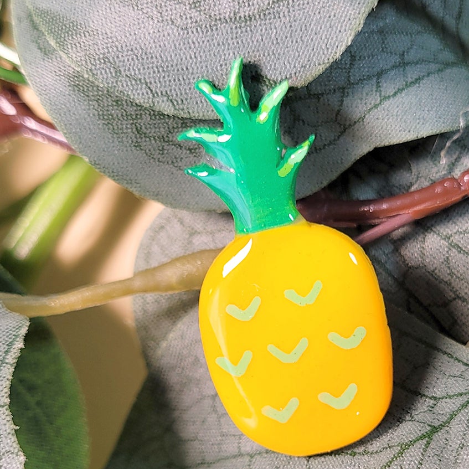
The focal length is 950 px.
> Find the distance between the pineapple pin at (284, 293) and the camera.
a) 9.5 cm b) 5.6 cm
a)
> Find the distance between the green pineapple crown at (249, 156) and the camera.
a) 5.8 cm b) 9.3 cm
b)
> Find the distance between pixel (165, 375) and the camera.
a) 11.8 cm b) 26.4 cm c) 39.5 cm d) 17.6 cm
a)
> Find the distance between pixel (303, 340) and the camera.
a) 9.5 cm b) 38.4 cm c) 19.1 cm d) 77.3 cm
a)
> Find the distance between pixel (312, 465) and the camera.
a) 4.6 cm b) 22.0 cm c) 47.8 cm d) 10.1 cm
d)
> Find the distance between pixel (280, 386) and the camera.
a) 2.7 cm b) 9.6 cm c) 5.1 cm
b)
